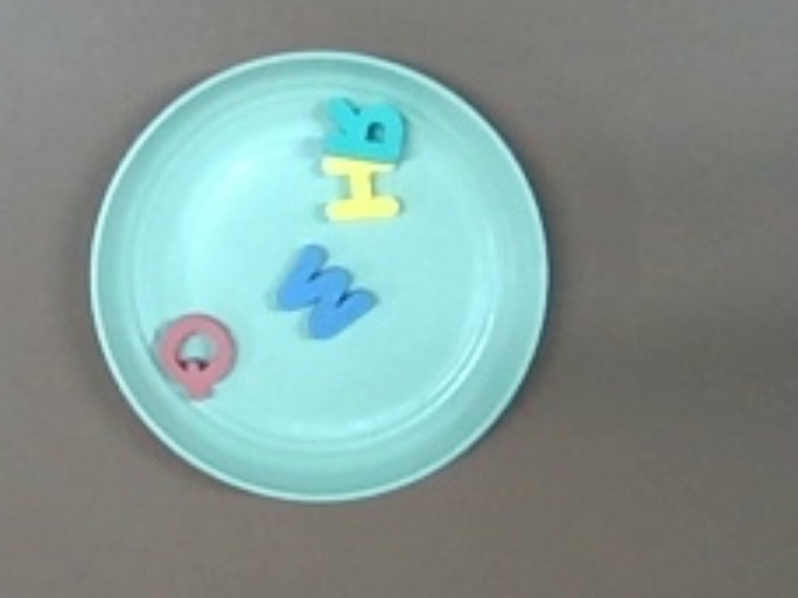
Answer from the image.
In this image, is the mint green plate @ (344, 417) narrower than 50 centimetres?

yes

At what distance from the camera does the mint green plate @ (344, 417) appear?

roughly 61.7 centimetres

